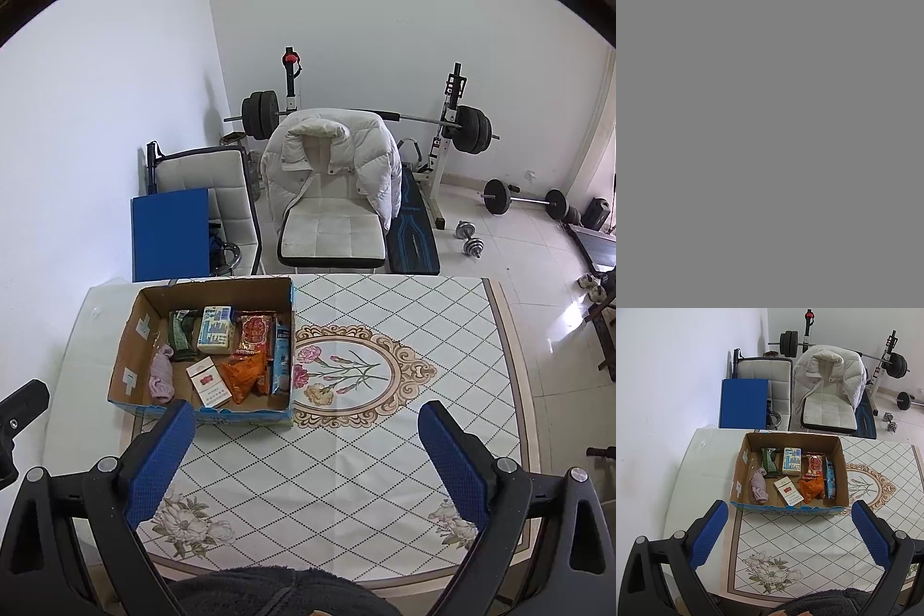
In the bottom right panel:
i need the depth for the green packet located at <769, 461>
53.6 centimetres

Could you estimate how far the blue board located at <743, 403> is from the camera?
91.2 centimetres

From the red-and-white pack located at <788, 491>, how far is the orange wrapper located at <812, 488>?
8.1 centimetres

How wide is the white-and-blue carton located at <791, 460>, for grasping purposes?
6.2 centimetres

Is the red-and-white pack located at <788, 491> farther from the camera than the single white puffer jacket located at <853, 373>, or is it the other way around?
The single white puffer jacket

In this picture, how far from the camera is the orange wrapper located at <812, 488>?
48.1 centimetres

Give me the longest visible dimension of the white-and-blue carton located at <791, 460>.
9.8 centimetres

